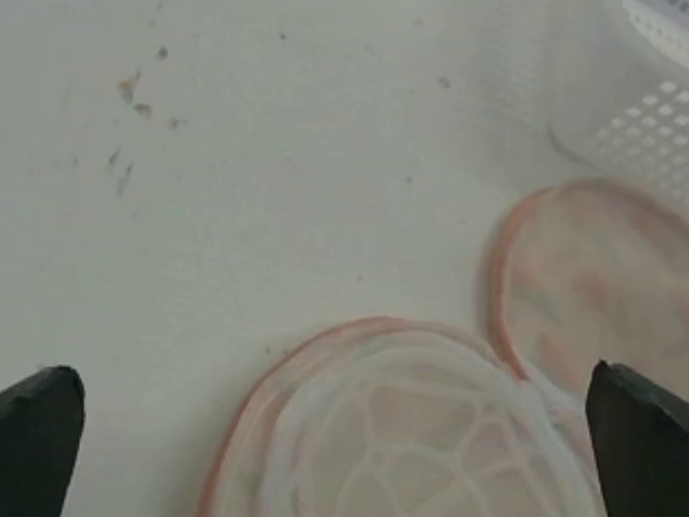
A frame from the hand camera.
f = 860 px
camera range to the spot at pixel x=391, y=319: 35.7 centimetres
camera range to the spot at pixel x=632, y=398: 12.6 centimetres
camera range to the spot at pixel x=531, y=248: 44.5 centimetres
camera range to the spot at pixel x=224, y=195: 38.4 centimetres
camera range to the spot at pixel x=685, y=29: 62.7 centimetres
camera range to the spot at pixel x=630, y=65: 41.3 centimetres
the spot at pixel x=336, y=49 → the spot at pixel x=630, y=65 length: 15.5 centimetres
